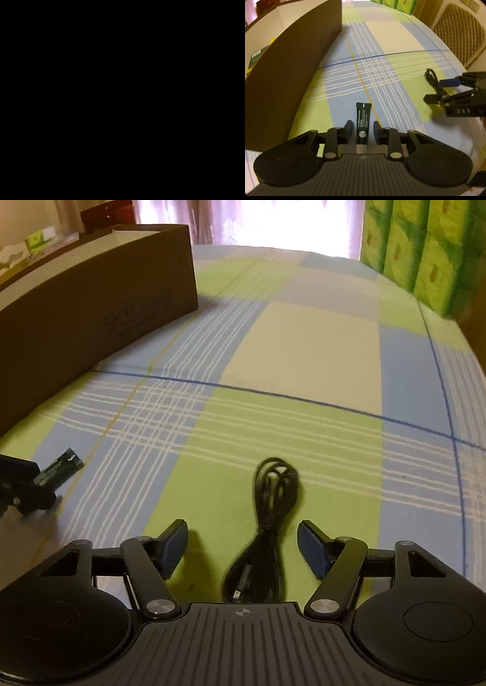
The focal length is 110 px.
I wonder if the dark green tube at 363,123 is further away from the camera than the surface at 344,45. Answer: No
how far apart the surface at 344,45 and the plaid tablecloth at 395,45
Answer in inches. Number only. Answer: 5.4
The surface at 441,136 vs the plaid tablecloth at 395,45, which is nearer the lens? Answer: surface at 441,136
